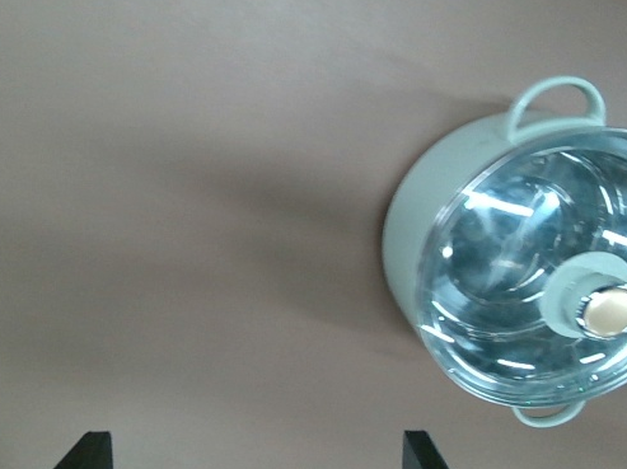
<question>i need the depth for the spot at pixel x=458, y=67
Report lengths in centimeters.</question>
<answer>approx. 47.4 cm</answer>
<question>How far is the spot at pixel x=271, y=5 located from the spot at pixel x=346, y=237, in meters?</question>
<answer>approx. 0.231 m</answer>
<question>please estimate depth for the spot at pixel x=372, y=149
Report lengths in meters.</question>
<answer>approx. 0.491 m</answer>
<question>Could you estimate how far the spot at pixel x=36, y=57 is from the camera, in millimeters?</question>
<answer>approx. 439 mm</answer>
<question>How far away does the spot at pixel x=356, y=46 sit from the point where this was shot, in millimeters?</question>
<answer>approx. 460 mm</answer>
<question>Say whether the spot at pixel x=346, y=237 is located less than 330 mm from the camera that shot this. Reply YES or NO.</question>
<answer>NO</answer>
